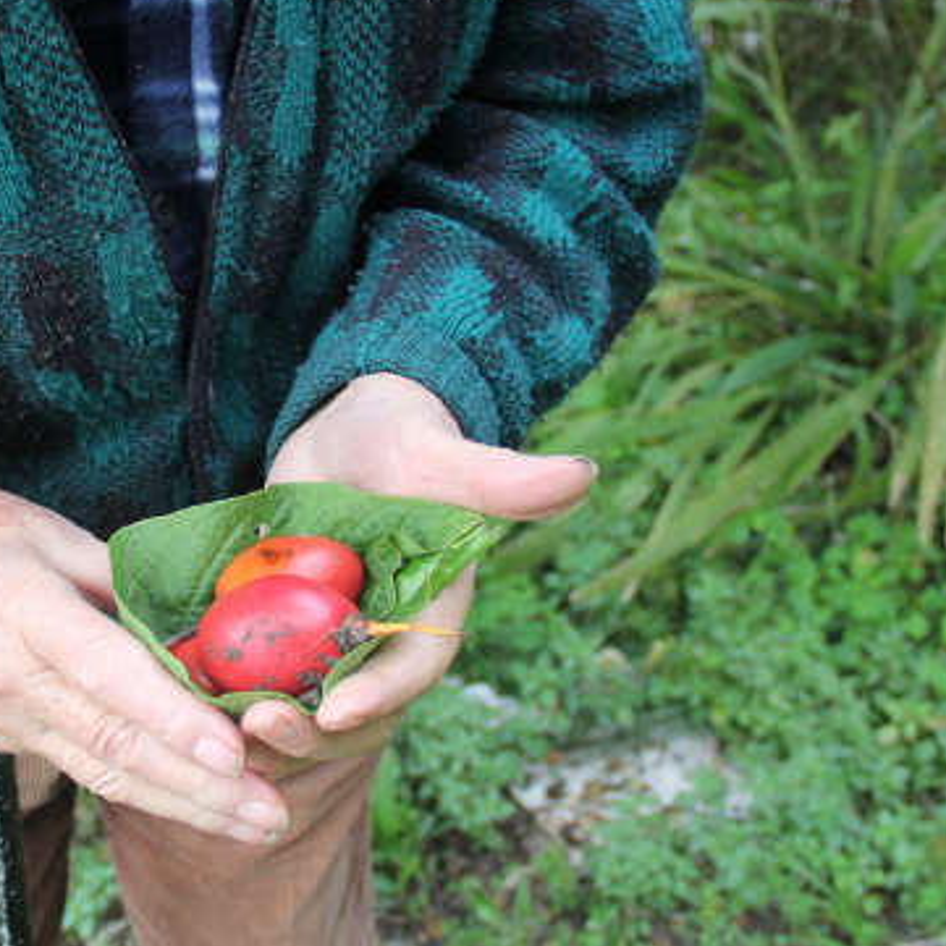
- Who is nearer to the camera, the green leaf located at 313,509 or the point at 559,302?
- the green leaf located at 313,509
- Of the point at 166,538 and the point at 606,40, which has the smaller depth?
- the point at 166,538
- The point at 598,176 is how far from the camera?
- 79 cm
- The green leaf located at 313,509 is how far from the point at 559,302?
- 19 cm
